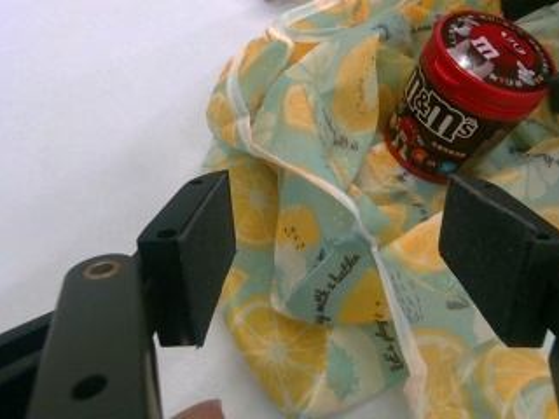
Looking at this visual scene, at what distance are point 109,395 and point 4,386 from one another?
2.7 cm

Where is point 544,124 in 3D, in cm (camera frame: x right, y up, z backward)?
(18.6, 6.0, -24.9)

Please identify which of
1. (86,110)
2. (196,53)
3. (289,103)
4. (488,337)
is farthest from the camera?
(196,53)

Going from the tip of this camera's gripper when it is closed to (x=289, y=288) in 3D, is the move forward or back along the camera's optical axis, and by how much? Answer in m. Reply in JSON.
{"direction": "forward", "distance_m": 0.035}

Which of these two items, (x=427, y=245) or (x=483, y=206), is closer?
(x=483, y=206)

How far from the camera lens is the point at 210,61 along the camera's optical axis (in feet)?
0.837

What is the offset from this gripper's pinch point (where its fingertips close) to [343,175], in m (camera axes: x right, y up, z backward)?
(0.015, 0.011, -0.065)

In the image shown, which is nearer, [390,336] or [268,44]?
[390,336]

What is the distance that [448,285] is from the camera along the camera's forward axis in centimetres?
13.8

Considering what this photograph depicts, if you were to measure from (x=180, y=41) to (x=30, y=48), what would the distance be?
8.7cm

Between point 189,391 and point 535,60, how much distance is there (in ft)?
0.721

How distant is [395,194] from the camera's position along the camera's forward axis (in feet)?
0.662

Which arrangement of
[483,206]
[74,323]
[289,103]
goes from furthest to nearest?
[289,103] > [483,206] > [74,323]

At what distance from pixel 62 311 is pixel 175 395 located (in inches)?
4.28

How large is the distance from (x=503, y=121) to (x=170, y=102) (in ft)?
0.604

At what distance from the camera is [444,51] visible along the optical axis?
0.561ft

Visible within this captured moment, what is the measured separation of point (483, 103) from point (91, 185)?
194 millimetres

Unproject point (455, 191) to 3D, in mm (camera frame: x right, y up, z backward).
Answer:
(47, 5, -97)

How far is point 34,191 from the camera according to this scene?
0.194 meters

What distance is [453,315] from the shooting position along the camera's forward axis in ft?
0.422

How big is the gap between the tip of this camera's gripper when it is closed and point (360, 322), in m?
0.063

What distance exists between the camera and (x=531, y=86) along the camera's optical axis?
164mm

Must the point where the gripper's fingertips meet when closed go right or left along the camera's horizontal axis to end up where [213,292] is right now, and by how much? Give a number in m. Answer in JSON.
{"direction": "left", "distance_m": 0.030}

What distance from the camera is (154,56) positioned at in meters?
0.251

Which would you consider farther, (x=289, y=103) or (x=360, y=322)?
(x=289, y=103)

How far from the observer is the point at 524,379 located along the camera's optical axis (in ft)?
0.420

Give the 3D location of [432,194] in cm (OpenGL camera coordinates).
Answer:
(9.1, 0.9, -21.7)
